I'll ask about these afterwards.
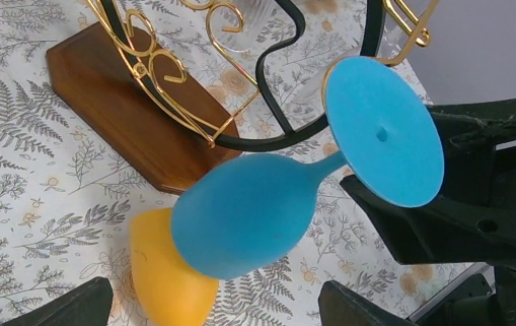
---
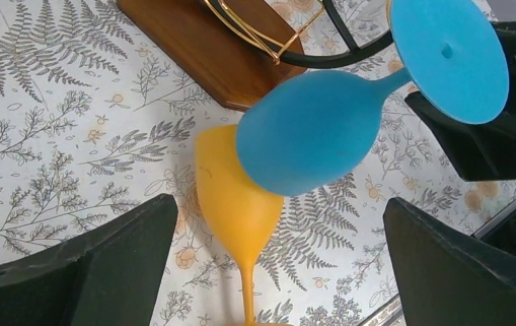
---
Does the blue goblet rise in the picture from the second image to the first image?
no

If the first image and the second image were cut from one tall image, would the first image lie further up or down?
up

